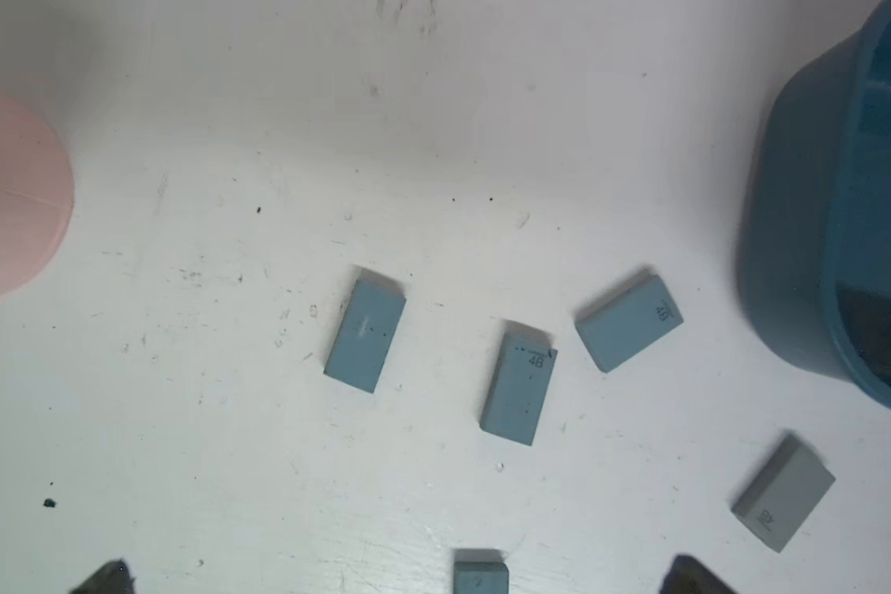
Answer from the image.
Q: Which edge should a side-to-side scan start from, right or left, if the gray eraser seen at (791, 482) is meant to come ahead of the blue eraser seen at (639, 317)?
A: right
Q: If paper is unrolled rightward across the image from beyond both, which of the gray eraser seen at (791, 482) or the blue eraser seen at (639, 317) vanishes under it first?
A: the blue eraser
